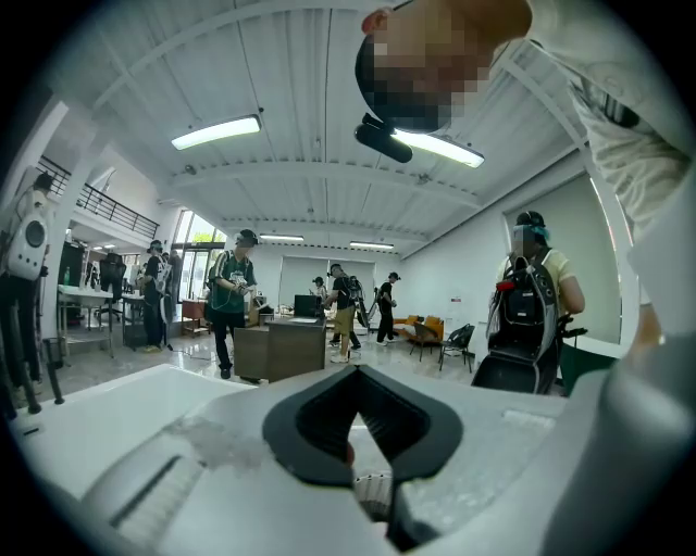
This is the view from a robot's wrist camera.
Please tell me whether the brown counter seen at (277,351) or pixel (326,135) is farther from the camera.

pixel (326,135)

Please tell me whether pixel (489,257) or pixel (418,144) is farther from the camera.

pixel (489,257)

Please tell me whether pixel (376,173) or pixel (448,307) is farther from the camera.

pixel (448,307)

Please tell me whether pixel (444,181) or pixel (356,194) is farther from the camera.

pixel (356,194)

Taking depth into account, what's the distance between the brown counter seen at (277,351) and pixel (444,181) in feet?

10.3

Compute the norm of the vector from pixel (418,144) to pixel (326,135). (Unit: feet)

3.5

Can you measure pixel (376,173) to pixel (448,307) in feet?

10.1

What is the true 3D distance from pixel (489,257) to pixel (356,194) in feet?

8.6

